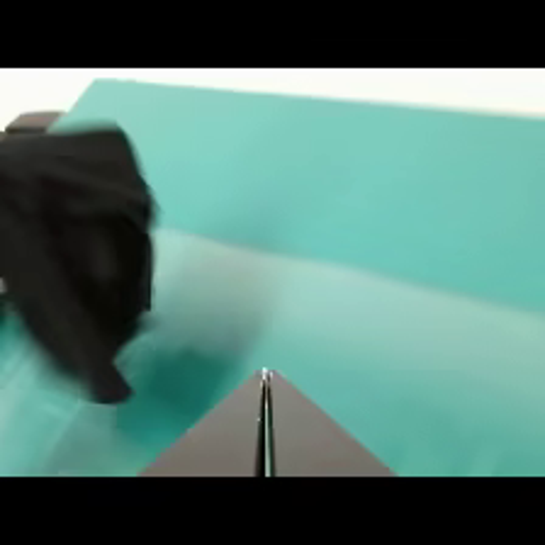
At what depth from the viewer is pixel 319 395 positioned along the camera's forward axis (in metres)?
0.610

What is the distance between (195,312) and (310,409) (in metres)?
0.585

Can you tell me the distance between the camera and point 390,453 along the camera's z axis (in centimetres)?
55.8

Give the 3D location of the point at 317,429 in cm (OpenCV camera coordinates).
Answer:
(1.8, 2.8, 12.5)

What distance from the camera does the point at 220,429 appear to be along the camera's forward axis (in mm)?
123

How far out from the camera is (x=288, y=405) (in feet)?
0.465

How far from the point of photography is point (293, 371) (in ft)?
2.083

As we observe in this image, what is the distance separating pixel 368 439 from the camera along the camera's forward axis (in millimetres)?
569

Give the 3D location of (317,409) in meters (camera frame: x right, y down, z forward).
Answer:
(0.020, 0.027, 0.138)

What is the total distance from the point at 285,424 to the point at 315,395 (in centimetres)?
48.8

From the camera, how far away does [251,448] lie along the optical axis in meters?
0.114

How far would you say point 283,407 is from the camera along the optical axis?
0.141 metres

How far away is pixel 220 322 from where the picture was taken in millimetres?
700

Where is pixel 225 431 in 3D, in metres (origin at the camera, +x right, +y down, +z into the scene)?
(-0.003, 0.028, 0.122)
